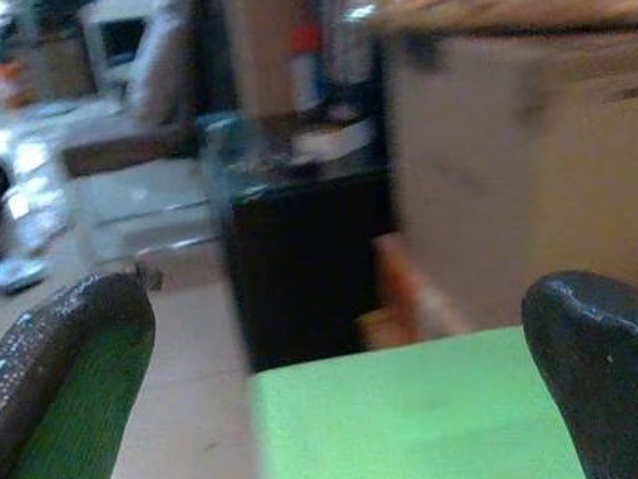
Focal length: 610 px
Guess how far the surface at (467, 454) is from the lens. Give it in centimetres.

Somewhere near 44.7 cm.

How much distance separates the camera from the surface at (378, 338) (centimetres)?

Somewhere near 96.7 cm.

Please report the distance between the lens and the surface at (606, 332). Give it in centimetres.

8.0 cm, roughly.

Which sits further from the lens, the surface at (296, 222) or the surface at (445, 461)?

The surface at (296, 222) is the more distant one.

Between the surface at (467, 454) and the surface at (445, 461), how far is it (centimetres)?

Estimated: 1.8 cm.

